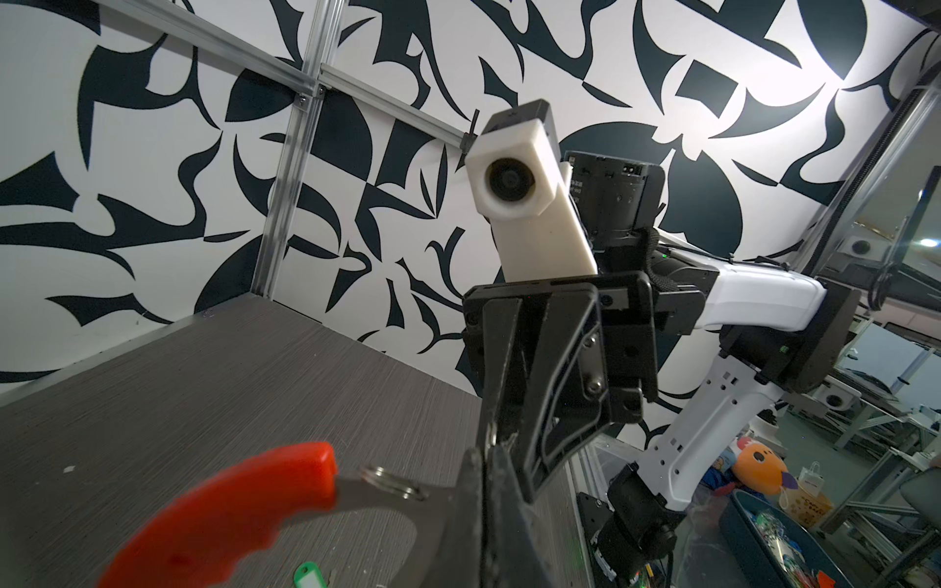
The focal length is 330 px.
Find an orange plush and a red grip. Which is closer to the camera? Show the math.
Orange plush: pixel (759, 468), depth ≈ 75.4 cm
Red grip: pixel (227, 505), depth ≈ 8.3 cm
Compare the depths: 8.3 < 75.4
Answer: red grip
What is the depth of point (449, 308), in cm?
74.8
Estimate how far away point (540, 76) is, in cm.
62.2
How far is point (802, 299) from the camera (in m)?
0.338
